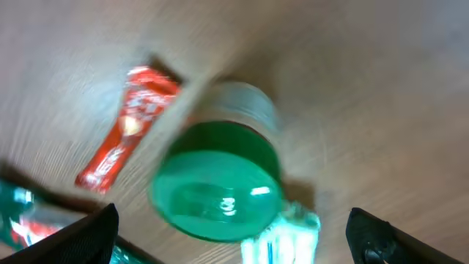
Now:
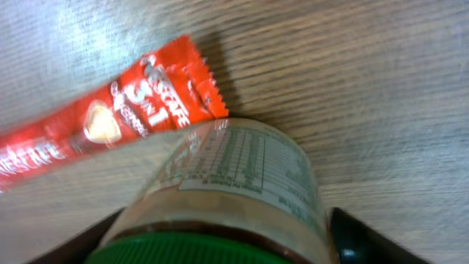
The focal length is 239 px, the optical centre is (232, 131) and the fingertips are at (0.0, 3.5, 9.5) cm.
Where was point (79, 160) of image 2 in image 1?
[132, 149]
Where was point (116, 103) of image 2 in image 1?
[130, 112]
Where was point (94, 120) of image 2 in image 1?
[126, 125]
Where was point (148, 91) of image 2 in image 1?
[138, 97]
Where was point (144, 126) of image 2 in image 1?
[149, 115]
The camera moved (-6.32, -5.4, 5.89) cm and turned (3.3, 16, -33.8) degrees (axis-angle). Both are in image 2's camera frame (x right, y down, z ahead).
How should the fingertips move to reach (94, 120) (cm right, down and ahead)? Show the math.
Match in image 1: (126, 125)
Lens distortion: small
With the camera's turn undone = (126, 125) rotated by (-3.3, -16, 33.8) degrees = (60, 49)
Disparity in y = 49 − 120 = -71 px
Pixels from centre = 49 − 131 = -82 px
Depth = (focal length × move down − pixels from centre × move ahead) / disparity = (239 × (-5.4) − (-82) × 5.89) / (-71) = (-1290.6 − (-482.98)) / (-71) = -807.62 / (-71) = 11.4 cm
Right of the camera = (x − centre x) × depth / focal length = (94 − 232) × 11.4 / 239 = -6.6 cm
Down from the camera = (y − centre y) × depth / focal length = (120 − 131) × 11.4 / 239 = -0.5 cm
Offset = (right, down, depth) − fingertips = (-6.6, -0.5, 11.4) − (0.0, 3.5, 9.5) = (-6.6, -4.0, 1.9) cm
Would closing now pinch that exact spot? no
